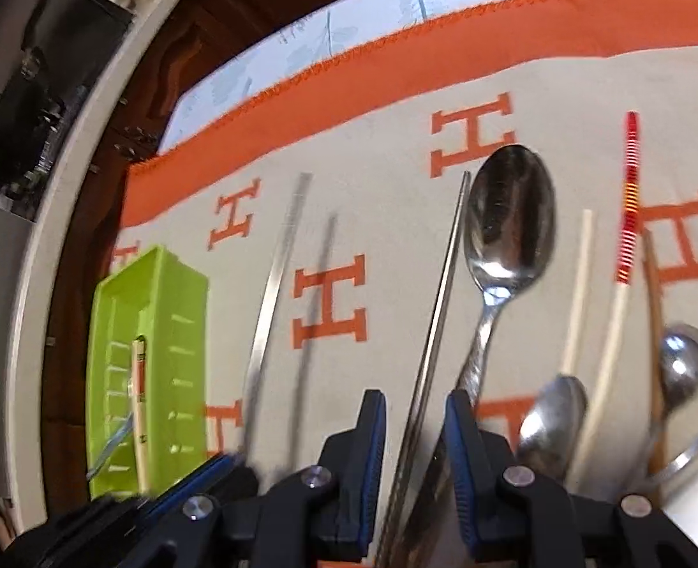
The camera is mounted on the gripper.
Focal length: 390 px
Could you figure out which of point <627, 262> and point <307, 364> is farther away?

point <307, 364>

Of point <674, 341> and point <219, 519>, is the latter farther from the camera? Reply YES or NO.

NO.

how far away is point <540, 97> from the camera in this shot
I need it in cm. A rough figure will do. Digits only.

17

how far point <307, 364> from point <443, 459>
I need it in cm. A rough figure will do. Digits only.

9

Is it point <443, 459> or point <268, 199> that's closer to the camera?

point <443, 459>

Could you tell me how far apart point <627, 262> and point <674, 341> really are (cm)? A rough figure will do. Digits only.

4

